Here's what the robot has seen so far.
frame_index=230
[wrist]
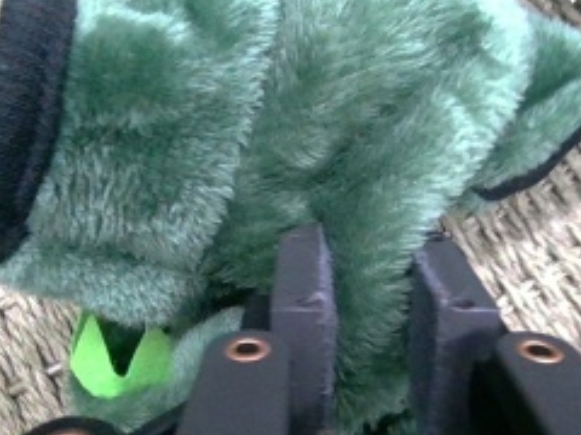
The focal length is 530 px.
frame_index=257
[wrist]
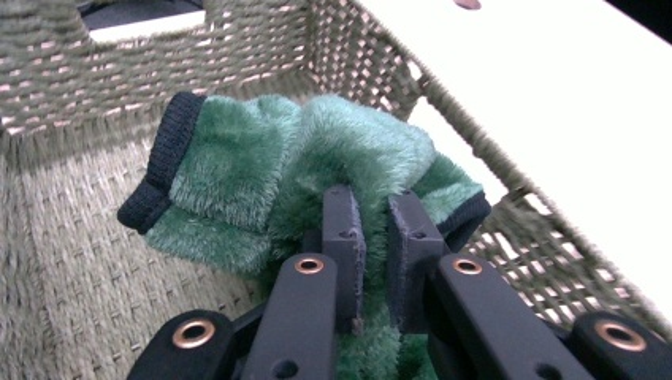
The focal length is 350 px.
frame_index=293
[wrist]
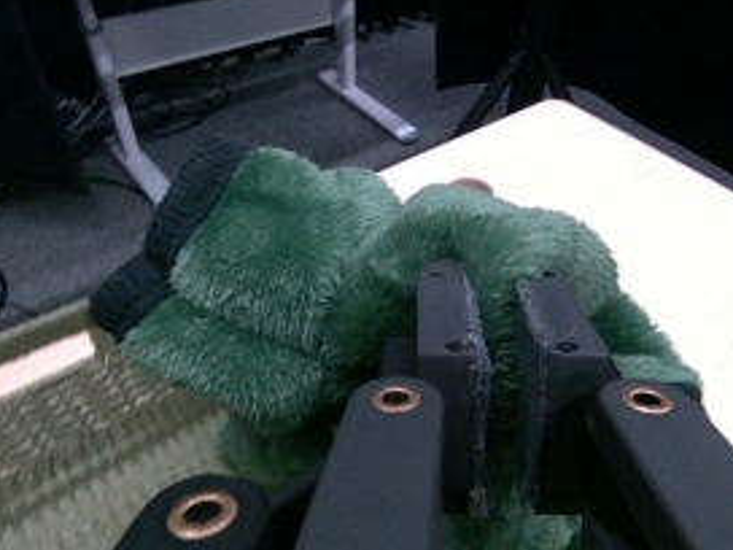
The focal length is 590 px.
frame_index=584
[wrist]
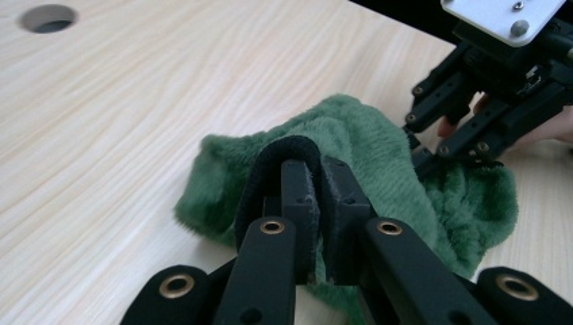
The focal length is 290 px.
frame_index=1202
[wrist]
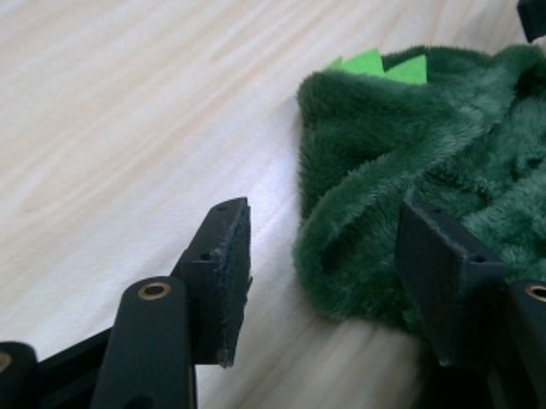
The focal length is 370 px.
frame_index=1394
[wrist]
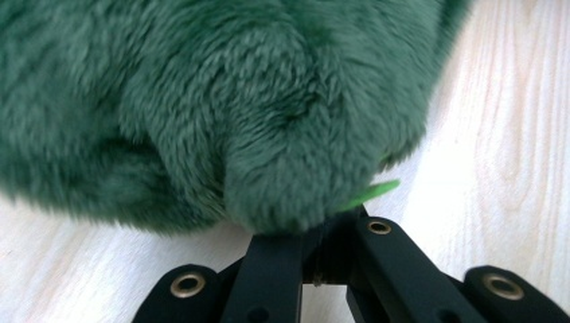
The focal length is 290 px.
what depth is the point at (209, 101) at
0.068 metres.
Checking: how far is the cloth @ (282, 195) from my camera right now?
0.070 metres.
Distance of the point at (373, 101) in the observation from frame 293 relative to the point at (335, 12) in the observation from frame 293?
0.298 metres.
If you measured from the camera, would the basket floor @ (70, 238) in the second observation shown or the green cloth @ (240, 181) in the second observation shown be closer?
The green cloth.
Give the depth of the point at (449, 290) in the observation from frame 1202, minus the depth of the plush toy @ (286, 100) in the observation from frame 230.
-0.026 metres.
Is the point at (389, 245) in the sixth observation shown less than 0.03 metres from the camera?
No.
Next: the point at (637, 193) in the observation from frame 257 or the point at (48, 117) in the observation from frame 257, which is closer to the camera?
The point at (48, 117) in the observation from frame 257.
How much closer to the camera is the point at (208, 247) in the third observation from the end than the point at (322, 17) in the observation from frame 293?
1.697 metres.
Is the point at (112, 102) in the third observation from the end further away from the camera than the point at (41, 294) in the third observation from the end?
Yes.
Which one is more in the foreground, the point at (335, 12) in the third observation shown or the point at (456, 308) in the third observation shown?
The point at (456, 308) in the third observation shown.
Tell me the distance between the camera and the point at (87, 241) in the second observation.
0.230 metres.
